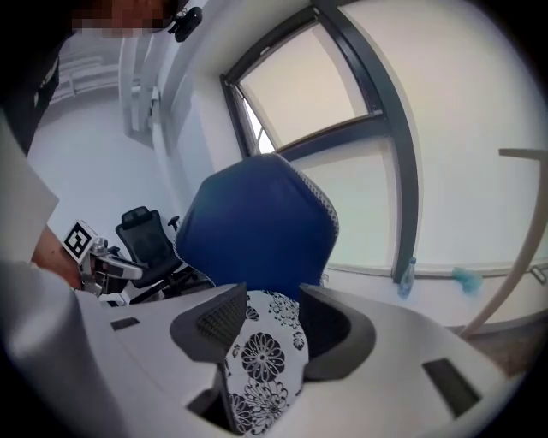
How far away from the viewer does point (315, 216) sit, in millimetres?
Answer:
231 millimetres
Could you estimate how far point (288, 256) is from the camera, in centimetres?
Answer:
27.6 centimetres
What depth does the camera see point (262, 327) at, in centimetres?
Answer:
22.7 centimetres
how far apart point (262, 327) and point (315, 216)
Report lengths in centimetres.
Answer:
25.4 centimetres
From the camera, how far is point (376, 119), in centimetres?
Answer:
37.7 centimetres
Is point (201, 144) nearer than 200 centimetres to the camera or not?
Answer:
yep
